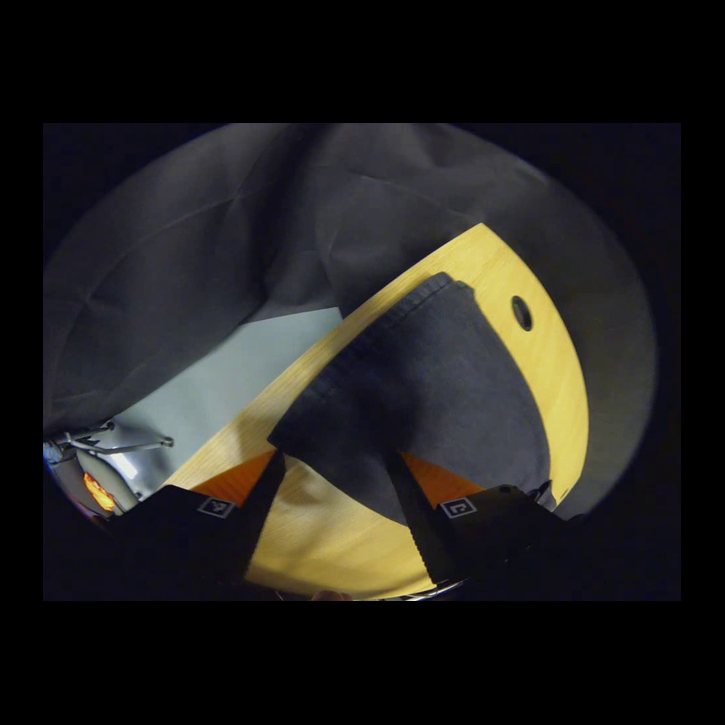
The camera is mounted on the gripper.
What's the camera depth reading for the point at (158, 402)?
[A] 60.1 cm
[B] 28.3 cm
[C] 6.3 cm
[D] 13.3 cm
A
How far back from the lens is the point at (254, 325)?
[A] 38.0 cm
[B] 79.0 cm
B
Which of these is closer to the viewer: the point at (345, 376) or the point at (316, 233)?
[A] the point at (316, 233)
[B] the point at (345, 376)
B
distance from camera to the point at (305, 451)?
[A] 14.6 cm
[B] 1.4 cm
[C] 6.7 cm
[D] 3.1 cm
A
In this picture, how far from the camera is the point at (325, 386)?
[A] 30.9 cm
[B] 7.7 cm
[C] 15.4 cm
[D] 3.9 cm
C
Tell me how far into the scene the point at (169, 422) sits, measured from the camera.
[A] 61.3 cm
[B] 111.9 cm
A
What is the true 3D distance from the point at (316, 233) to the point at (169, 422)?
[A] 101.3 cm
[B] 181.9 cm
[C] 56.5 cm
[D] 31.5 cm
A
